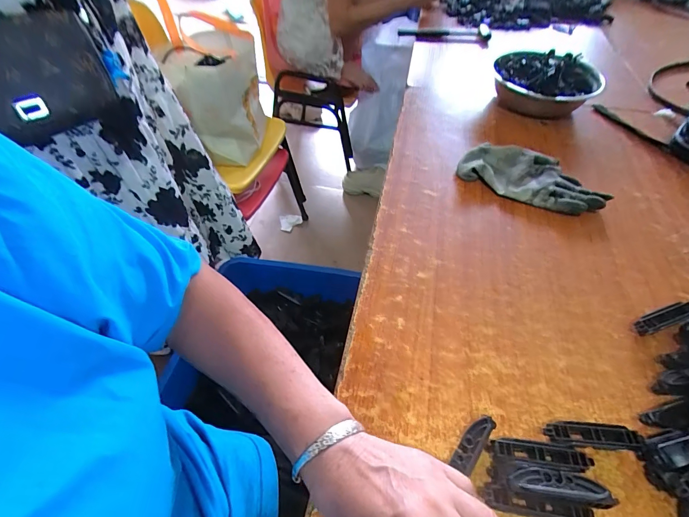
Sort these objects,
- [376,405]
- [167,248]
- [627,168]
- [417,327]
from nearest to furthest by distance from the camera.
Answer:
[167,248]
[376,405]
[417,327]
[627,168]

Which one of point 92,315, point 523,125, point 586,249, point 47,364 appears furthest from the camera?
point 523,125

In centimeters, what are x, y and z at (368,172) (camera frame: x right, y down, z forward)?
(9.2, -33.1, 138.4)

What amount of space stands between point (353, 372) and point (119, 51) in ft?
1.65

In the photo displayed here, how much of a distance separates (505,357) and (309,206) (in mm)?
1149

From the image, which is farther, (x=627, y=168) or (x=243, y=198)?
(x=243, y=198)

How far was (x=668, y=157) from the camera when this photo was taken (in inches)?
24.54

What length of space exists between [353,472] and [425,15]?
1.40 m

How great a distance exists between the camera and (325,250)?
1.28 metres

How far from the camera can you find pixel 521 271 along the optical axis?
1.453 ft

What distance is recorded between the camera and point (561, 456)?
11.81 inches

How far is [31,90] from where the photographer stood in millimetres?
379

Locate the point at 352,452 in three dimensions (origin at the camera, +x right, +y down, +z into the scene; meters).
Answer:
(0.006, 0.140, 0.258)

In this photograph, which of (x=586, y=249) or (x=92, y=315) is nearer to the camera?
(x=92, y=315)

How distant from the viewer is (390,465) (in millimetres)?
251

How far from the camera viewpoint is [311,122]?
1.49 meters

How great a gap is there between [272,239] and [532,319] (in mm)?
1031

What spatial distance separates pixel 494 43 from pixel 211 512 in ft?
3.94

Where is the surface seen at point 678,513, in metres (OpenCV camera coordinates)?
(0.269, 0.205, 0.288)

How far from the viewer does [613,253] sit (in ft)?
1.55

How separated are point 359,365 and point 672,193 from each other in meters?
0.57

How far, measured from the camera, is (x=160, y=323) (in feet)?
0.95

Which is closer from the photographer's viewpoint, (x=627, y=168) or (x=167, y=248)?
(x=167, y=248)
